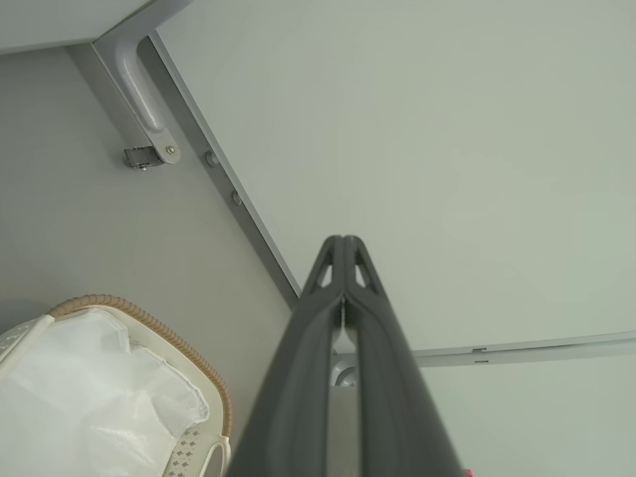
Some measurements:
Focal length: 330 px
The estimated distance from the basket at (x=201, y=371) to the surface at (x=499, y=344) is 72.1 cm.
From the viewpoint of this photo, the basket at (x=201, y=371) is 45.1 cm away.
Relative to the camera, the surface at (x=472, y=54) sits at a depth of 45.8 cm.
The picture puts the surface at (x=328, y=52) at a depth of 50.8 cm.
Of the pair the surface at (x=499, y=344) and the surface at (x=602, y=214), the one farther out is the surface at (x=499, y=344).
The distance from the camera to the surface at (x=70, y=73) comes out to 49.7 cm.
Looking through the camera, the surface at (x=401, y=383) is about 6.1 cm away.
